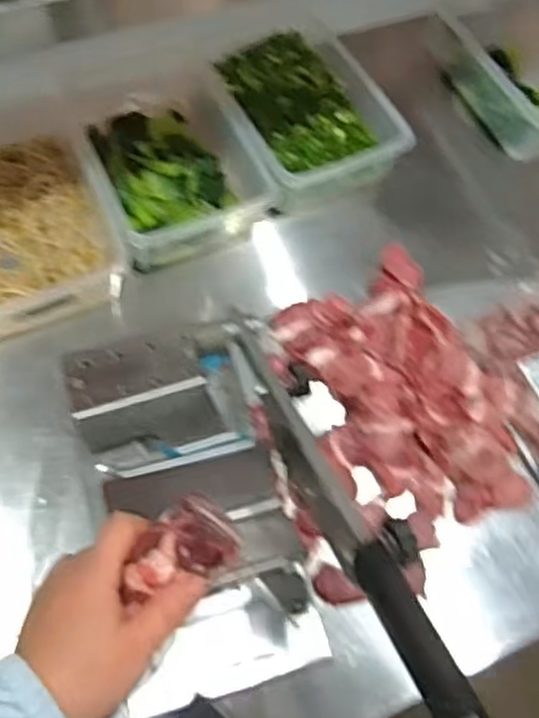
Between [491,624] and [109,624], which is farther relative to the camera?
[491,624]

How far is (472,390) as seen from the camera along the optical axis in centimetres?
63.5

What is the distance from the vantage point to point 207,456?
531 mm

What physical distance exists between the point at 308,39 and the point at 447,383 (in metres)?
0.41

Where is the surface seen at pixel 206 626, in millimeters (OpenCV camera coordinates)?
(-47, 184, 532)

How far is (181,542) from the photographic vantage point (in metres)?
0.41

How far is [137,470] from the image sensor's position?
0.51 metres

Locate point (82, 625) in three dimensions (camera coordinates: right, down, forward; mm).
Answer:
(-104, 144, 408)

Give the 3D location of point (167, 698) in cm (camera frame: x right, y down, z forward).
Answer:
(-7.1, 22.3, 51.2)

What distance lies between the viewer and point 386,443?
630 millimetres

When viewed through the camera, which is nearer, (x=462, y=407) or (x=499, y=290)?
(x=462, y=407)

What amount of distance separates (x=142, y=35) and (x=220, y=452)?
0.47 m

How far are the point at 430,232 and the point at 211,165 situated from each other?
245mm

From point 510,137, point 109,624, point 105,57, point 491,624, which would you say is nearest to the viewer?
point 109,624

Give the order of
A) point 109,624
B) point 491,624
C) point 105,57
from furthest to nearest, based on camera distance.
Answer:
point 105,57 > point 491,624 > point 109,624

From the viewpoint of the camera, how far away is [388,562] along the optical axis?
0.45 m

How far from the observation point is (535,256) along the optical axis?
759 millimetres

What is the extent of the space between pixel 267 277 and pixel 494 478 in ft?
1.02

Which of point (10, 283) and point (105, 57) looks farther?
point (105, 57)

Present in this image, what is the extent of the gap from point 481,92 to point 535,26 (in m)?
0.35

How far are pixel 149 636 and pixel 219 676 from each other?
138mm

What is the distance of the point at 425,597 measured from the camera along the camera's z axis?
2.049ft

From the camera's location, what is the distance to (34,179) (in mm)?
665
